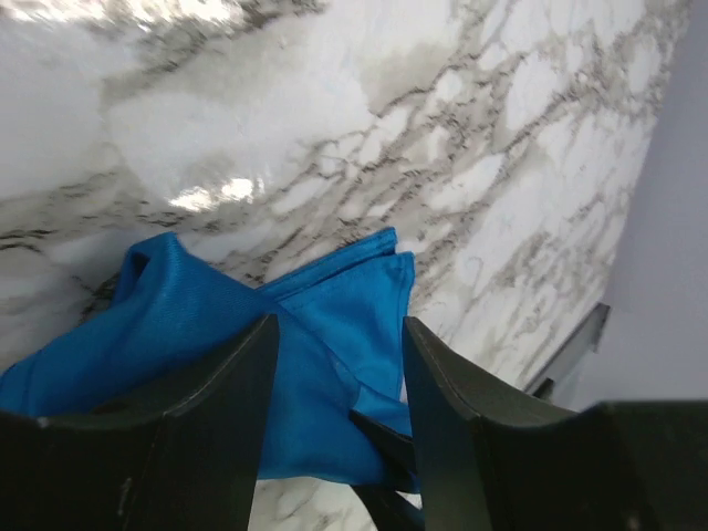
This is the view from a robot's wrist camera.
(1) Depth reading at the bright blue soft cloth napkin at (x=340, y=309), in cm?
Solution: 19.1
